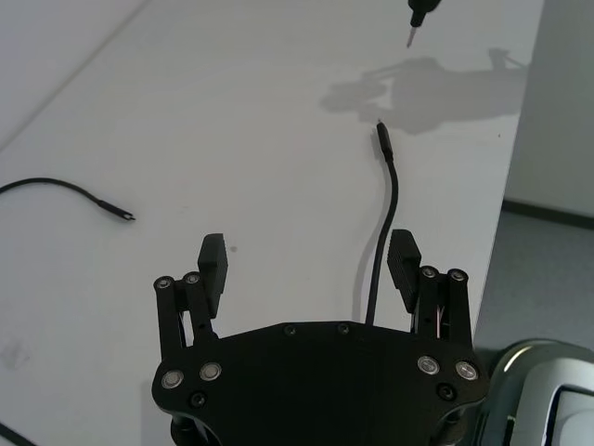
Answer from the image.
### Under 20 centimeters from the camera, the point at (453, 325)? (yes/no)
Yes.

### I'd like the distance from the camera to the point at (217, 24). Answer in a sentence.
In camera coordinates, the point at (217, 24) has a depth of 55.4 centimeters.

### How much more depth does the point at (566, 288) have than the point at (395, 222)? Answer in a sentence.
Along the optical axis, the point at (566, 288) is offset behind the point at (395, 222) by 52.6 centimeters.

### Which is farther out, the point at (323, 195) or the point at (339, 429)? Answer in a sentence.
Comparing how far the point at (323, 195) and the point at (339, 429) are from the camera, the farther is the point at (323, 195).

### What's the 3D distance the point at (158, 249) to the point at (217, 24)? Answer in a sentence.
As the crow flies, the point at (158, 249) to the point at (217, 24) is 41.5 centimeters.

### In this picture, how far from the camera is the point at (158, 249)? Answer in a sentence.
In this image, the depth of the point at (158, 249) is roughly 29.6 centimeters.

